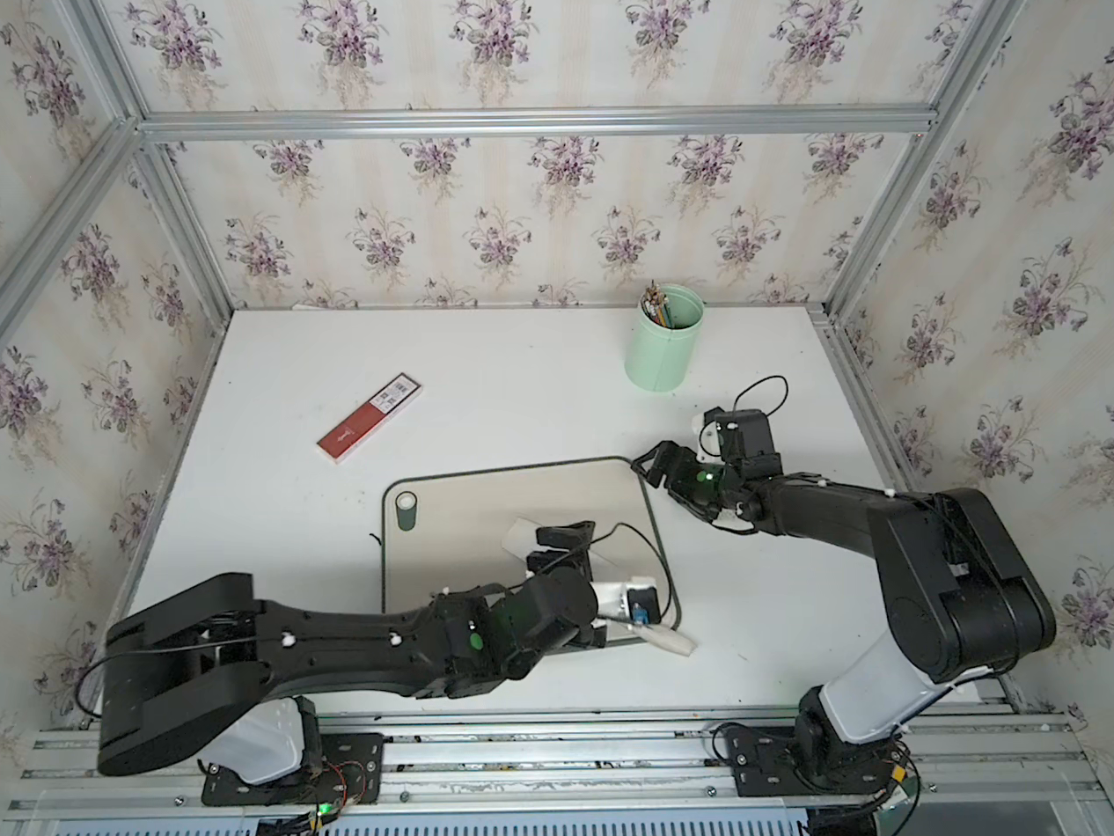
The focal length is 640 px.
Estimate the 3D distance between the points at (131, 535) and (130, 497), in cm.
5.7
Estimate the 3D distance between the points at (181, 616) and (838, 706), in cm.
60.7
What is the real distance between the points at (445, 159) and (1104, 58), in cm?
85.2
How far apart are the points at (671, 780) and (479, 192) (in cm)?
88.4
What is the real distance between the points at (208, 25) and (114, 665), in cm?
81.8
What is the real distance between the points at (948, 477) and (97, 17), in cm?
137.6
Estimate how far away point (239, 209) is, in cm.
110.2
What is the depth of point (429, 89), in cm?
96.4
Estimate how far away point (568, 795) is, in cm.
73.7
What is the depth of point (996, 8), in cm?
84.1
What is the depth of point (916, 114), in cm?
96.8
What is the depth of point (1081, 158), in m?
0.780
